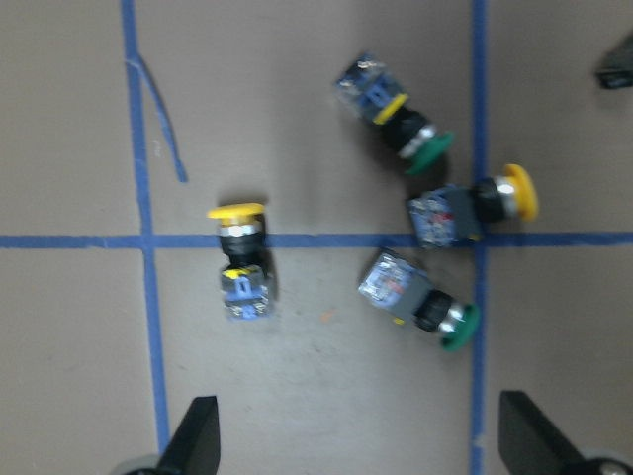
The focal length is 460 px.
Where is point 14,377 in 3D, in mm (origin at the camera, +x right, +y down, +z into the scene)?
(-224, 101, 335)

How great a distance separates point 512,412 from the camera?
133 mm

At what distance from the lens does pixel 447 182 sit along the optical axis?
11.90 inches

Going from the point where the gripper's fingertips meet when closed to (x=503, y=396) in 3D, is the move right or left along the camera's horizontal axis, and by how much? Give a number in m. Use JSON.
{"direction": "right", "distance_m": 0.045}

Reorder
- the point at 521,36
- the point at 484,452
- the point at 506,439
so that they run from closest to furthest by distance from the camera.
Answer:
the point at 506,439, the point at 521,36, the point at 484,452

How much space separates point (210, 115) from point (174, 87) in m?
0.029

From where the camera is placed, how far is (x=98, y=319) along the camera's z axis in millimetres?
326

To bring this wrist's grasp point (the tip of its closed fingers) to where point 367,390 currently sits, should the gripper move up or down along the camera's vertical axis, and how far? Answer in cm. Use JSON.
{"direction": "down", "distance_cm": 5.0}

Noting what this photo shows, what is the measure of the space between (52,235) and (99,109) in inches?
3.67

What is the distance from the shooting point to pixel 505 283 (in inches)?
12.24

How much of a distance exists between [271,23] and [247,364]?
230mm

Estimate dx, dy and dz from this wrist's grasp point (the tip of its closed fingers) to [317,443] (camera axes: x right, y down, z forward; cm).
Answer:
(-1.3, 9.3, 17.6)

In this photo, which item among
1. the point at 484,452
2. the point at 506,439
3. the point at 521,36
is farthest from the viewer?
the point at 484,452

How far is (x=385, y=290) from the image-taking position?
309 mm

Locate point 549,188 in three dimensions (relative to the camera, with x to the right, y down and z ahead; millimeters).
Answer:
(151, -33, 301)

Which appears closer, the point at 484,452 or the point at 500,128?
the point at 500,128

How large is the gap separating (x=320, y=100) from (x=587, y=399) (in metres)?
0.277

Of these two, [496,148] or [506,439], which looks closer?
[506,439]

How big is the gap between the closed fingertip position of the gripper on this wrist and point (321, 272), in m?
0.158

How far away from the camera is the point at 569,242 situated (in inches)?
12.08

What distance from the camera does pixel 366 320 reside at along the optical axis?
31.7cm

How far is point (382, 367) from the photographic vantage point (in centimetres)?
32.3

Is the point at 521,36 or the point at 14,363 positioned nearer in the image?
the point at 521,36

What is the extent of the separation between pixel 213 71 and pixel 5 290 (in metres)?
0.214

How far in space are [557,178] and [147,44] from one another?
27.9 centimetres

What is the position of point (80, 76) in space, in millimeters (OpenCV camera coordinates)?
(-157, -107, 301)

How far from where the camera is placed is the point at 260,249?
311 millimetres
